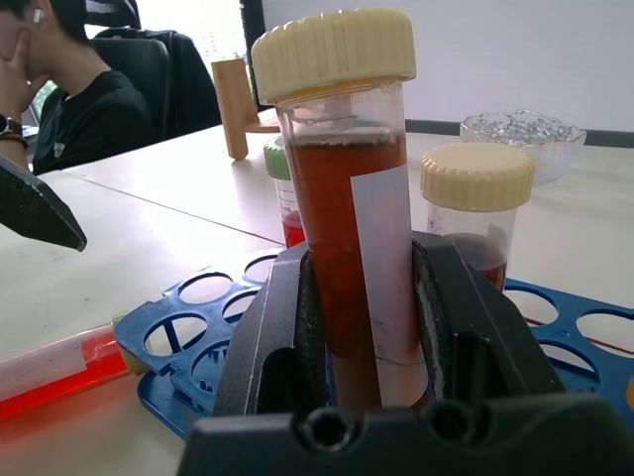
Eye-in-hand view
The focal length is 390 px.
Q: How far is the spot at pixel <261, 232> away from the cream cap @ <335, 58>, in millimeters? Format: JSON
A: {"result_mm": 285}
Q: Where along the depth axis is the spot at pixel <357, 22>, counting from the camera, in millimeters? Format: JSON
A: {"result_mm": 65}
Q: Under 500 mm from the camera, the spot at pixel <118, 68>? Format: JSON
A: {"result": false}
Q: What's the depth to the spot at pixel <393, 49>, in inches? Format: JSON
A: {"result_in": 2.7}
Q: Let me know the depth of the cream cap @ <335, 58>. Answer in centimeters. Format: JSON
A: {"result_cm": 6.6}
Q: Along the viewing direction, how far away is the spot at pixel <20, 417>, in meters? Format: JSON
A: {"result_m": 0.174}
